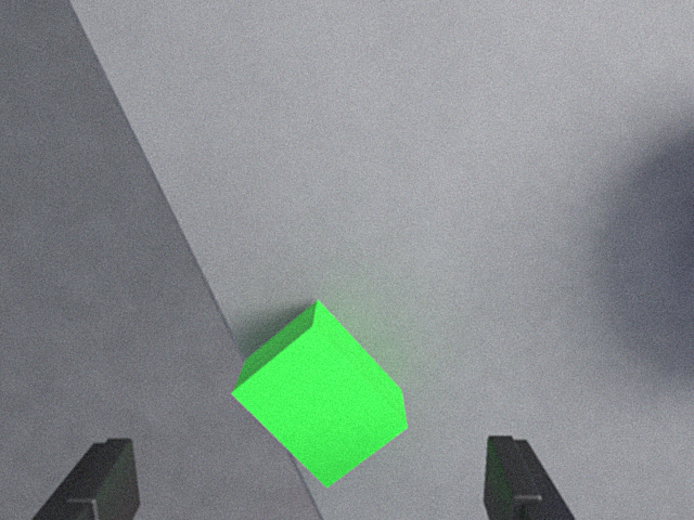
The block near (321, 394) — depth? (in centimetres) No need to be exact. Its depth is about 17 centimetres.
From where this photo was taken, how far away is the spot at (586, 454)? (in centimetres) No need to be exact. Roughly 21 centimetres from the viewpoint.
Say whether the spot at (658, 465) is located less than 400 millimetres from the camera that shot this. Yes
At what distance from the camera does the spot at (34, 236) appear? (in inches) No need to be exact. Its depth is about 38 inches.
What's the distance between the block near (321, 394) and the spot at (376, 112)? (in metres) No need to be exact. The distance is about 0.08 metres.
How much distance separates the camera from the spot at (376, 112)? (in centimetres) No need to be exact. Roughly 18 centimetres.
